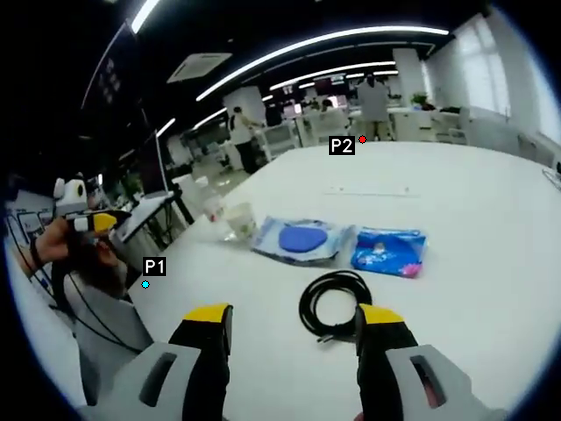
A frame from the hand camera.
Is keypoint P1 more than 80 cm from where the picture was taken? no
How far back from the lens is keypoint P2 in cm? 300 cm
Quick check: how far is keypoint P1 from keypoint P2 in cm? 356 cm
